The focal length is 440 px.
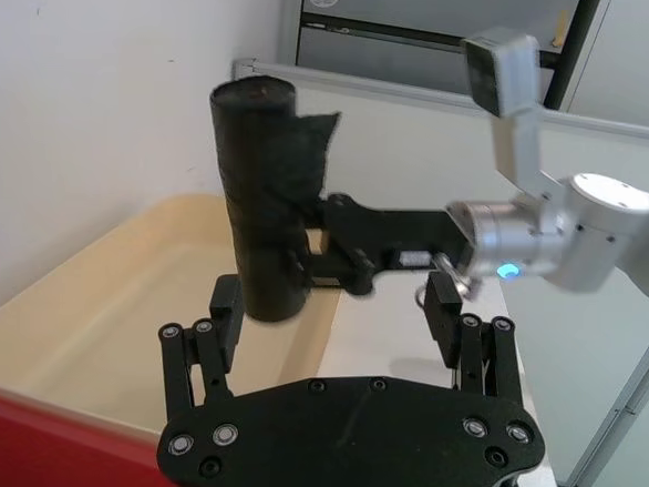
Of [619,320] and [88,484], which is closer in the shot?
[88,484]

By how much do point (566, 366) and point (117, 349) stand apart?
2.966ft

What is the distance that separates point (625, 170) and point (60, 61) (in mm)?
866

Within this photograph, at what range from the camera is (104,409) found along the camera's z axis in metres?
0.354

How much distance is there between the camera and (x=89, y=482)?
10.42 inches

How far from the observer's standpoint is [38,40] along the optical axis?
34.5 centimetres

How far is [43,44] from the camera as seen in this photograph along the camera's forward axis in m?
0.353

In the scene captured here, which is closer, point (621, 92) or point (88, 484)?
point (88, 484)

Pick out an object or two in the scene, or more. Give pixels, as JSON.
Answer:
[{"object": "garbage bag", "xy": [264, 219]}]

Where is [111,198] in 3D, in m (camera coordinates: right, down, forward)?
(-0.245, -0.052, 0.503)

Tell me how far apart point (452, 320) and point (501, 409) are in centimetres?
4.5

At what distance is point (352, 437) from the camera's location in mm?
110

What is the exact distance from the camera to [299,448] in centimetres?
10.8

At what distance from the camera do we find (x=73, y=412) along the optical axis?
269mm

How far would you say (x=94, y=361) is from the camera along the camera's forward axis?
0.397 metres

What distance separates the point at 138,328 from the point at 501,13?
0.915 meters

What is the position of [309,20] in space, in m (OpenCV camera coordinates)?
(-0.034, -0.495, 0.956)

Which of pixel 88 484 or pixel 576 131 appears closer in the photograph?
pixel 88 484
